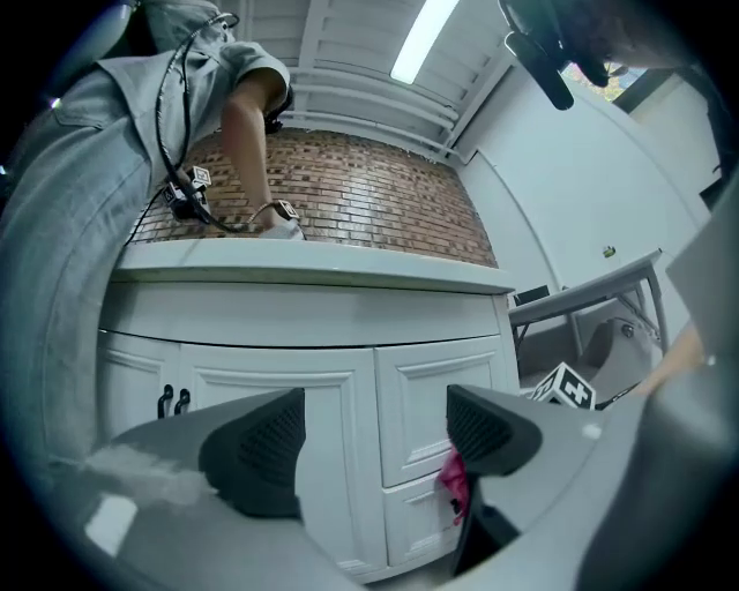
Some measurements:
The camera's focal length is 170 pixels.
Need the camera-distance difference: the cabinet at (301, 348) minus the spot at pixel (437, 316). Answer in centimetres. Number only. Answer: -7.3
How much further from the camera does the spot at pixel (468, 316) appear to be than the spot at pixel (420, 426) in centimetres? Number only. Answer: 9.0
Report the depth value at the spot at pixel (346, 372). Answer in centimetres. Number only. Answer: 22.9
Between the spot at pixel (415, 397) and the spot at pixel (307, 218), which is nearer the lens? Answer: spot at pixel (415, 397)
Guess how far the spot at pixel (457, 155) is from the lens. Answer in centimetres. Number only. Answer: 148.2
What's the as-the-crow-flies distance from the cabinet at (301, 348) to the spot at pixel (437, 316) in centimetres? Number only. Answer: 22.9
